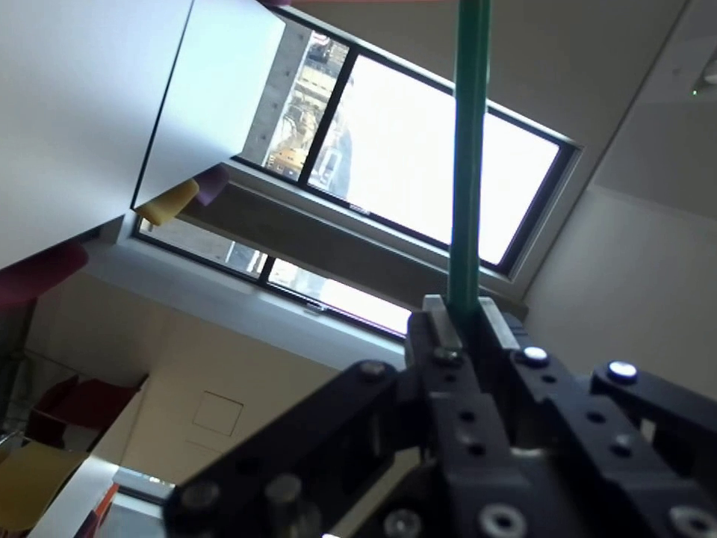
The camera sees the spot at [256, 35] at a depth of 2.3 metres.
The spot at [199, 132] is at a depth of 2.0 metres.
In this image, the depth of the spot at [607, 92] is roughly 3.2 metres.
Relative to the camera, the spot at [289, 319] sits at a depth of 3.5 metres.
